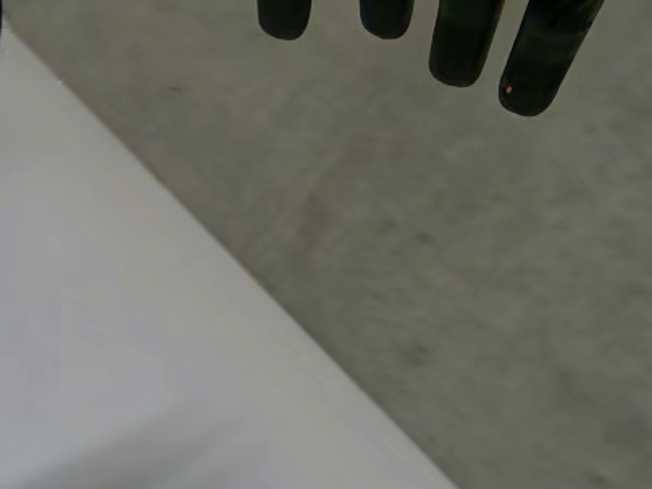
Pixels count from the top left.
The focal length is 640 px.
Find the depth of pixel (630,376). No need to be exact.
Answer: Approx. 605 millimetres.
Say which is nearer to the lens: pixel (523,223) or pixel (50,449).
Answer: Pixel (50,449).
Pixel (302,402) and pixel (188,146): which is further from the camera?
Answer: Pixel (188,146).
